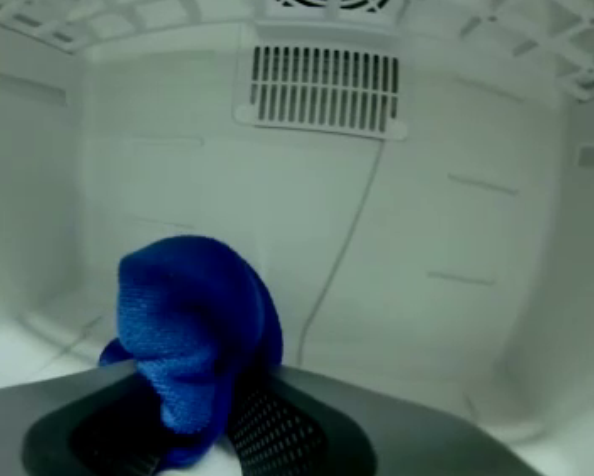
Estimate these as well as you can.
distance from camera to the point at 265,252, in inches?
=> Approximately 6.5 inches
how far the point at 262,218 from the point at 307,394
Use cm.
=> Approximately 10.7 centimeters
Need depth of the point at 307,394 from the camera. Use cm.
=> Approximately 7.5 centimeters
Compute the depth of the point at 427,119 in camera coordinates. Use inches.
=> Approximately 5.9 inches
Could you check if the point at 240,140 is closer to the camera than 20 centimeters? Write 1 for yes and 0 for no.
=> 1
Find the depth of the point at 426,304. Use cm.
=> Approximately 17.3 centimeters
